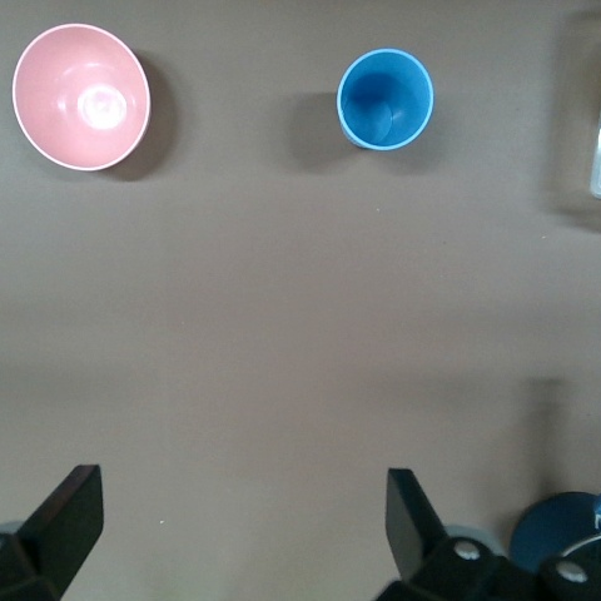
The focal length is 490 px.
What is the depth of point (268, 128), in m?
0.523
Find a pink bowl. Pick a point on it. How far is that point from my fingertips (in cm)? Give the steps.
Where the fingertips would meet: at (249, 478), depth ≈ 16.4 cm
Pink bowl: at (82, 90), depth ≈ 50.9 cm
Forward = object depth - fingertip depth = 50.9 - 16.4 = 34.5 cm
Right of the fingertips ≈ -20.0 cm
Down from the fingertips ≈ -28.4 cm
Distance = sqrt(forward^2 + right^2 + down^2) = sqrt(34.5^2 + (-20.0)^2 + (-28.4)^2) = 49.0 cm
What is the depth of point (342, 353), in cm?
57.3
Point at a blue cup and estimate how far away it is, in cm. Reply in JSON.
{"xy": [385, 99], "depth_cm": 50.4}
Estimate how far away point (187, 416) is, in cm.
59.3
